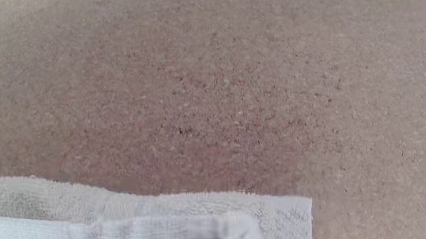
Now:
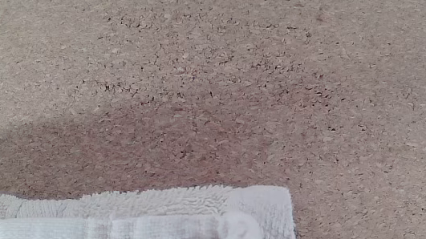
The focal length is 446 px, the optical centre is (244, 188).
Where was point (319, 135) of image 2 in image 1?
[334, 173]
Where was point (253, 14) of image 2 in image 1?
[290, 83]
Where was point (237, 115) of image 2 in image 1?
[278, 158]
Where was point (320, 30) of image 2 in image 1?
[338, 96]
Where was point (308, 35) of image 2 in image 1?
[329, 100]
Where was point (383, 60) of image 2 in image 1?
[383, 119]
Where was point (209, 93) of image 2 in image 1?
[259, 141]
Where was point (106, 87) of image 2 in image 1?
[184, 132]
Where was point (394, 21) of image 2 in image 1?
[392, 88]
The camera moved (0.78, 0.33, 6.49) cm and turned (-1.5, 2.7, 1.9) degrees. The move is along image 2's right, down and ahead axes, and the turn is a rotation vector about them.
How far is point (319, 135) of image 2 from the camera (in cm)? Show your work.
In image 1: (334, 173)
Lens distortion: small
With the camera's turn undone = (334, 173) rotated by (1.5, -2.7, -1.9) degrees = (312, 159)
Disparity in y = 159 - 135 = 24 px
Pixels from centre = 159 - 188 = -29 px
Depth = (focal length · move down - pixels from centre · move ahead) / disparity = (446 · 0.33 - (-29) · 6.49) / 24 = (147.18 - (-188.21)) / 24 = 335.39 / 24 = 14.0 cm
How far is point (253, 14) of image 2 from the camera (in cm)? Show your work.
In image 1: (290, 83)
Lens distortion: too large to triangulate
Depth ≈ 14.3 cm
